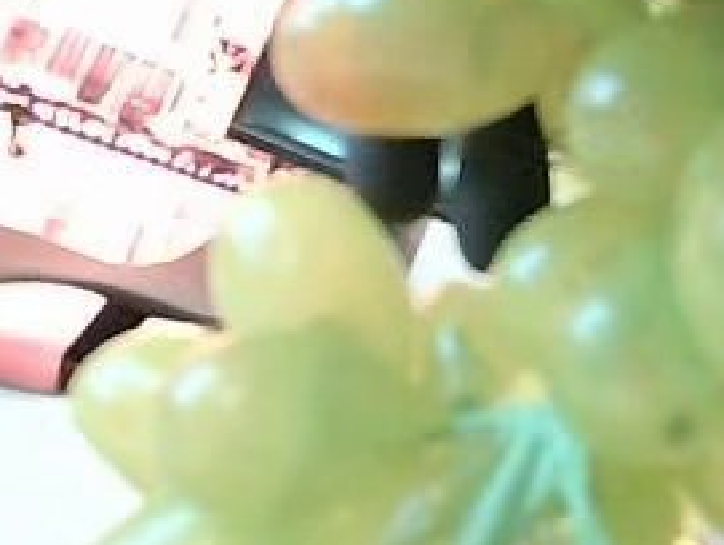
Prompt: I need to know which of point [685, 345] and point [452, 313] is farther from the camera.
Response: point [452, 313]

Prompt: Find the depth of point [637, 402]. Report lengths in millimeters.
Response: 62 mm

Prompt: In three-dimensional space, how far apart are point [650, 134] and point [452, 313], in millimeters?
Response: 32 mm

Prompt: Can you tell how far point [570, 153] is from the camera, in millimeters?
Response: 75 mm

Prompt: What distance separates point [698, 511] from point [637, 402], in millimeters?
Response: 12 mm

